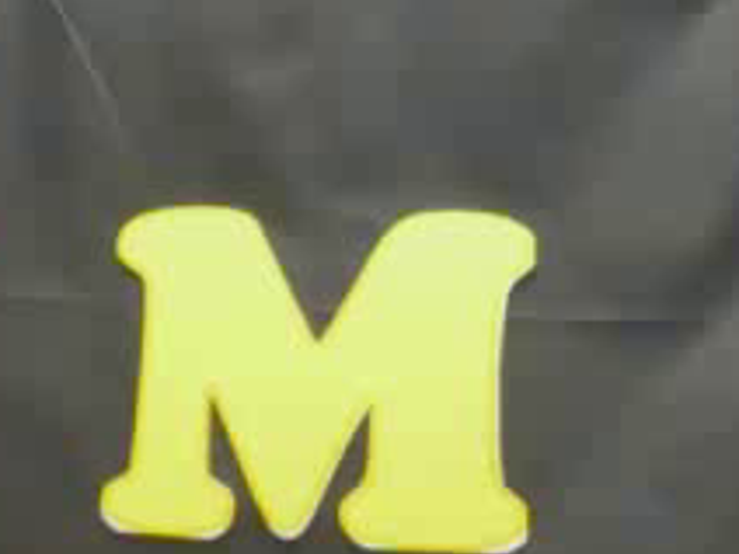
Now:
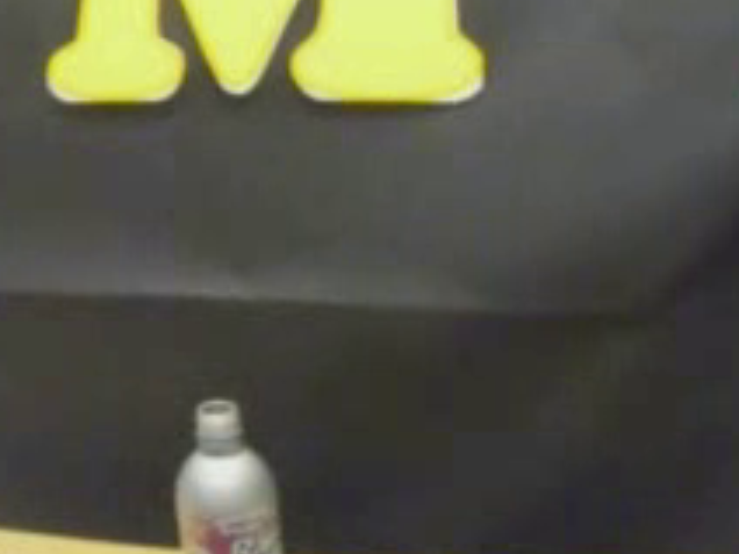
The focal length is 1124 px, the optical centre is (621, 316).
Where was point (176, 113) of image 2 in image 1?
[228, 550]
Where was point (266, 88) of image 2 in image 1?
[316, 534]
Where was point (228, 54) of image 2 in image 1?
[277, 497]
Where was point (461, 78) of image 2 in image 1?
[507, 531]
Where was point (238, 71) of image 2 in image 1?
[288, 515]
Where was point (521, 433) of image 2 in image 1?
out of view
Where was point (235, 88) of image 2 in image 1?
[285, 532]
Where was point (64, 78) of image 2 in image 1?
[117, 508]
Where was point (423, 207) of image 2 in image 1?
out of view
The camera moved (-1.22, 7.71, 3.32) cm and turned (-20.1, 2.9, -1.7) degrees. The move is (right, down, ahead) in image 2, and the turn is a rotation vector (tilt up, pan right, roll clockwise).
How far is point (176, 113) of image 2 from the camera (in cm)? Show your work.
Same point in image 1: (228, 550)
Lens distortion: too large to triangulate
Estimated depth ~ 80.5 cm
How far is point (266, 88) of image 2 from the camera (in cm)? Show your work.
Same point in image 1: (316, 534)
Lens distortion: too large to triangulate
Estimated depth ~ 80.6 cm
